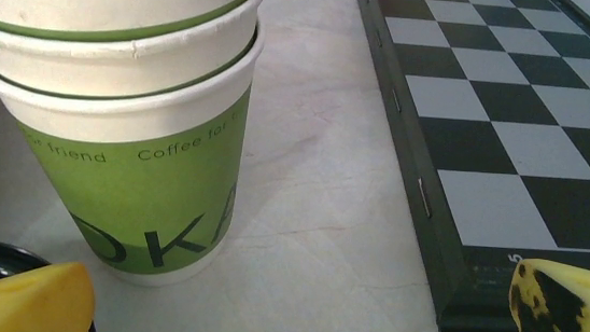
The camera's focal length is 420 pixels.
left or right for the chessboard at (516, 123)
Right.
Distance from the jaw tips to the chessboard at (516, 123) along the approach axis?
Approx. 14.0 cm.
